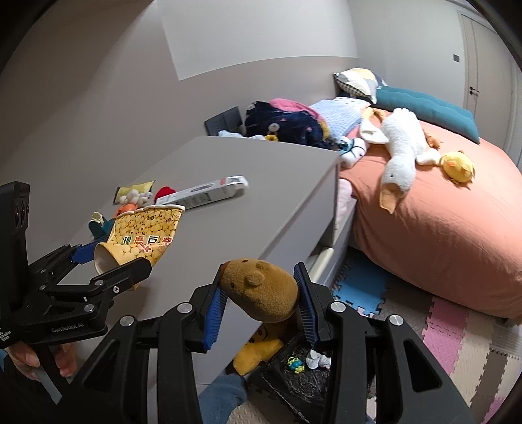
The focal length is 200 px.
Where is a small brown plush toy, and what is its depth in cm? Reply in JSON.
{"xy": [258, 286], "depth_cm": 8.9}
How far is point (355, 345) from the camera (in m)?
0.05
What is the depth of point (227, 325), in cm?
23.9
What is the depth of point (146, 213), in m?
0.18
